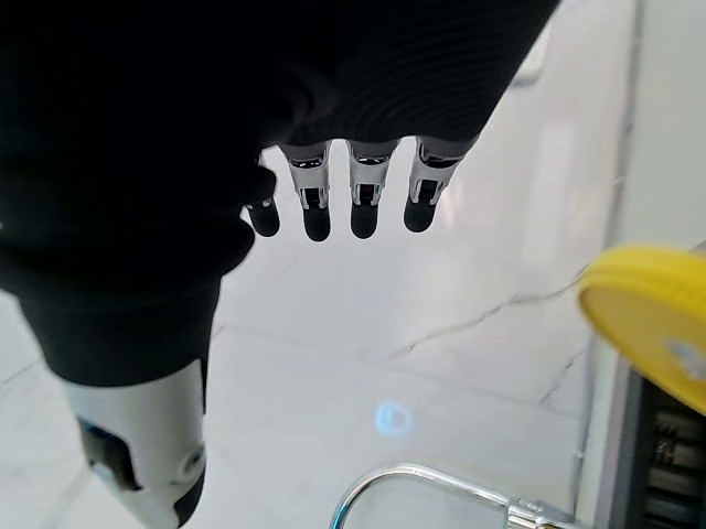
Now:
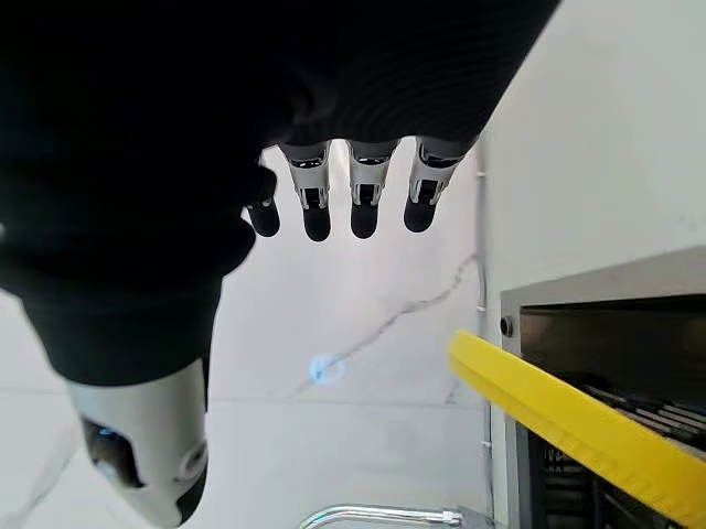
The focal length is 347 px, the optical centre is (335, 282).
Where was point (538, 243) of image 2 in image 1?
[682, 233]
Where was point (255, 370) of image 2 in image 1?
[350, 329]
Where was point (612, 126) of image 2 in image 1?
out of view
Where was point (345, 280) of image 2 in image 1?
[455, 263]
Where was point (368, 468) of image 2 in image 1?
[442, 449]
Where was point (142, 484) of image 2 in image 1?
on the gripper
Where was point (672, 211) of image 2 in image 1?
out of view
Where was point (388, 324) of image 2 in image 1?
[491, 312]
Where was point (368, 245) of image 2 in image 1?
[485, 234]
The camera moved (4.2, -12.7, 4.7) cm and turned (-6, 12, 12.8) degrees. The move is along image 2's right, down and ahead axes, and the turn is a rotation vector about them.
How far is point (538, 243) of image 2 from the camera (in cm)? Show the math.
In image 1: (682, 233)
Lens distortion: small
Without the rotation = (682, 233) rotated by (6, -12, -12.8) degrees = (548, 147)
Parallax in y = 147 − 243 = -96 px
Pixels from centre = 147 − 282 = -135 px
Depth = (focal length × move down − pixels from centre × move ahead) / parallax = (347 × (-12.7) − (-135) × 4.7) / (-96) = (-4406.9 − (-634.5)) / (-96) = -3772.4 / (-96) = 39.3 cm
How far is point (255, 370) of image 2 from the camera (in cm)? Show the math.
In image 1: (350, 329)
Lens distortion: small
Without the rotation = (350, 329) rotated by (6, -12, -12.8) degrees = (284, 296)
Parallax in y = 296 − 370 = -74 px
Pixels from centre = 296 − 282 = 14 px
Depth = (focal length × move down − pixels from centre × move ahead) / parallax = (347 × (-12.7) − 14 × 4.7) / (-74) = (-4406.9 − 65.8) / (-74) = -4472.7 / (-74) = 60.4 cm
